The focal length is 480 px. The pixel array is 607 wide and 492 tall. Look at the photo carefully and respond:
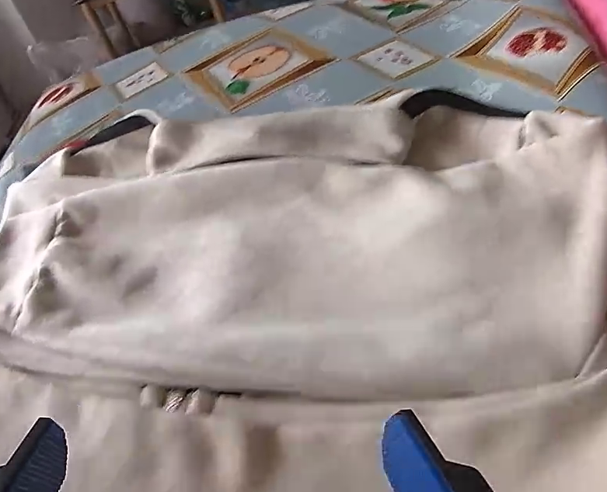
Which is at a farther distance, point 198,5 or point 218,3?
point 198,5

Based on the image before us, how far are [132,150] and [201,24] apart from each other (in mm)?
1604

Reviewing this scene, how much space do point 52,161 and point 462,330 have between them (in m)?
0.384

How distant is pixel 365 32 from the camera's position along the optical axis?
0.496 m

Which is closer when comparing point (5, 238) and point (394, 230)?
point (394, 230)

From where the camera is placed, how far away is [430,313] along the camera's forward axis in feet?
0.790

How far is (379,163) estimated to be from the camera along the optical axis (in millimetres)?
320

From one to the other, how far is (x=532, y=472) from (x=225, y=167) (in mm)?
271

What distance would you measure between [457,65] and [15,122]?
1.747 metres

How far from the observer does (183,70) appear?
51.7 centimetres

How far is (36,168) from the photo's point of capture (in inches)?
16.17

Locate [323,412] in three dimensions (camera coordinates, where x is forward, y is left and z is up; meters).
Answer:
(0.222, -0.011, -0.080)

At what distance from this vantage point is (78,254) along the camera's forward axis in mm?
316

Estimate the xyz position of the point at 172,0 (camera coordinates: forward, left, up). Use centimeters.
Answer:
(170.9, 48.3, 101.4)

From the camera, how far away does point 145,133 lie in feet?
1.316

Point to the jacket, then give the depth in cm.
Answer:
(305, 252), 29.2 cm

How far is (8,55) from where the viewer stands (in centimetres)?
145.1

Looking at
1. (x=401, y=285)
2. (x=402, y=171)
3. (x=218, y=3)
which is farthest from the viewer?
(x=218, y=3)
